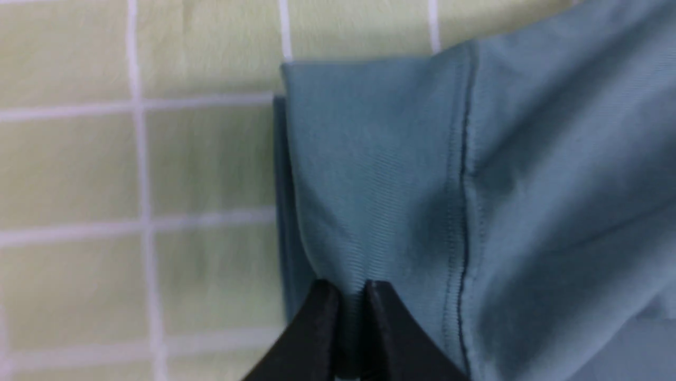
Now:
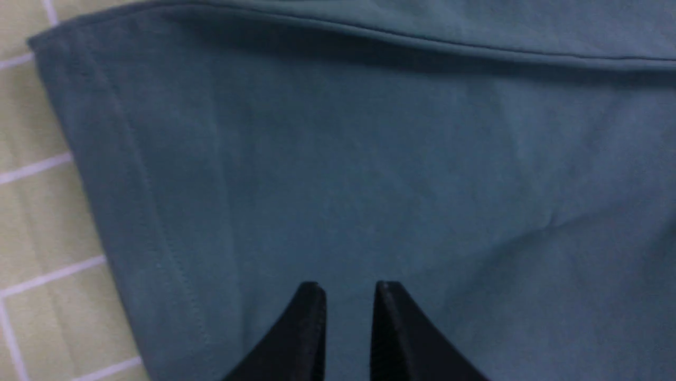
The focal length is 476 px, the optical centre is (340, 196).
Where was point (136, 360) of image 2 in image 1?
out of view
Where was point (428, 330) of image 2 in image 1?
on the gripper
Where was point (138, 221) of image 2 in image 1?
hidden
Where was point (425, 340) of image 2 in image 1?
on the gripper
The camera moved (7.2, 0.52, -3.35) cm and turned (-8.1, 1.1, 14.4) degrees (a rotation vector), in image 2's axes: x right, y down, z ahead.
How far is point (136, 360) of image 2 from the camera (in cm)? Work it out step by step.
In image 1: out of view, so can't triangulate
Depth by eye ≈ 18.1 cm
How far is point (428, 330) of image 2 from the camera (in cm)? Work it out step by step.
In image 1: it moves with the camera, so can't triangulate
Depth by eye ≈ 9.0 cm
